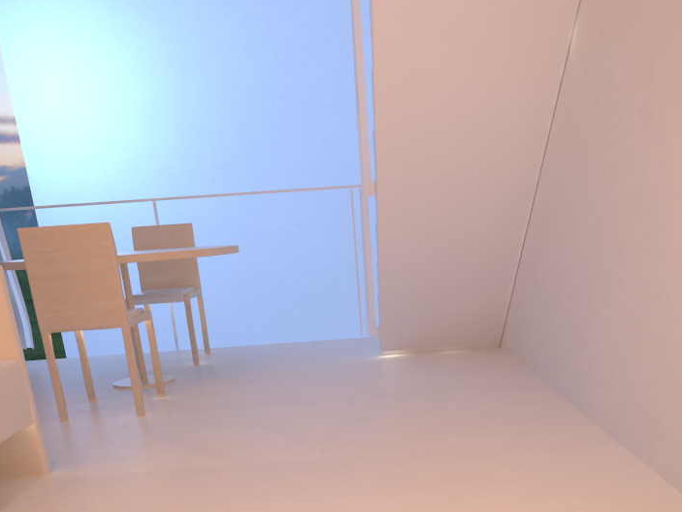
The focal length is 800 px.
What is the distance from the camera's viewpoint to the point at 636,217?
1.29 metres

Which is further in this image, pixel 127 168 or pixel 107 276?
pixel 127 168

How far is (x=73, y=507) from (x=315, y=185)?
7876 millimetres

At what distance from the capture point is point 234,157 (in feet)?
29.5

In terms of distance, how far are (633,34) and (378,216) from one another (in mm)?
796

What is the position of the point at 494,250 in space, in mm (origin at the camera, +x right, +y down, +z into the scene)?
(387, -13, 2141)

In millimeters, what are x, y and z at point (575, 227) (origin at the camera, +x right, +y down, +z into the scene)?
(451, -51, 1639)

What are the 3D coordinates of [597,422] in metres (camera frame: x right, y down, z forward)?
(0.47, 0.29, 1.46)

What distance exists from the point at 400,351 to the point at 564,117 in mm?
948

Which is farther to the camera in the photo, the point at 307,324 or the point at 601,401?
the point at 307,324

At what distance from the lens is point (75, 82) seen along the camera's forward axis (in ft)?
29.5

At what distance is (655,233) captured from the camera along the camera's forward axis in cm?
121

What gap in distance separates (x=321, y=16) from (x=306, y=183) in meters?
1.45

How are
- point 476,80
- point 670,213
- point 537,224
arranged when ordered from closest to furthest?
point 670,213 < point 476,80 < point 537,224

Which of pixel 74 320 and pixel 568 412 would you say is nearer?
pixel 568 412

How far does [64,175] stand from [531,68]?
26.1 feet

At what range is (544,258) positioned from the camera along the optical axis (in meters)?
1.90

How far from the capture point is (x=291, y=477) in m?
1.27

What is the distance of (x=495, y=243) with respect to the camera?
6.96 ft

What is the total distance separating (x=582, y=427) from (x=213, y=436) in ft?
2.35

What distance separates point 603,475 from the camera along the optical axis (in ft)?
3.79

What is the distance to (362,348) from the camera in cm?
267

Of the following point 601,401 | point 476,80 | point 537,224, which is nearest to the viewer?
point 601,401
